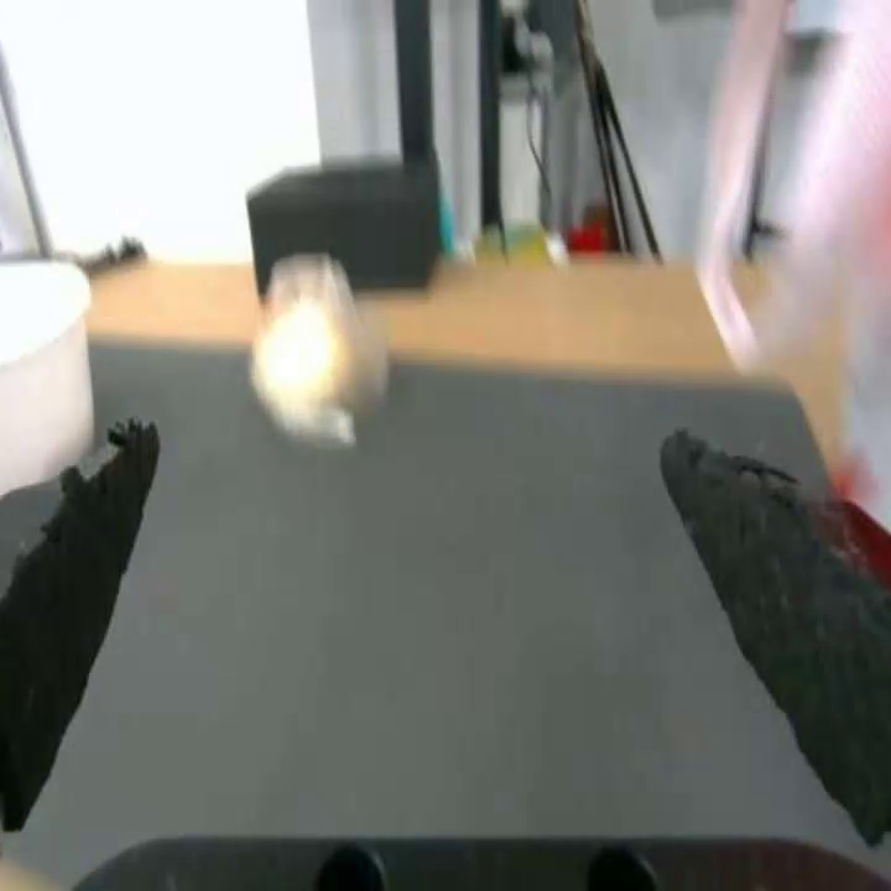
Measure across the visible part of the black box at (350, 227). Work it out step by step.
Actual span ~ 20.8 cm
Endpoints: (252, 233), (438, 222)
Span in the image = sqrt((438 - 252)**2 + (233 - 222)**2) = 186 px
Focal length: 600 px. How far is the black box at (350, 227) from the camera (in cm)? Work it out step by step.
Distance from the camera = focal length * actual span / span in the image = 600 * 20.8 / 186 = 67.1 cm
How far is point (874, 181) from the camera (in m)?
0.14
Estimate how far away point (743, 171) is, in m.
0.22
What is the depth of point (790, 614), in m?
0.09
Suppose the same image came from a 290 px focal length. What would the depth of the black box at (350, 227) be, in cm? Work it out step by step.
Distance from the camera = focal length * actual span / span in the image = 290 * 20.8 / 186 = 32.4 cm
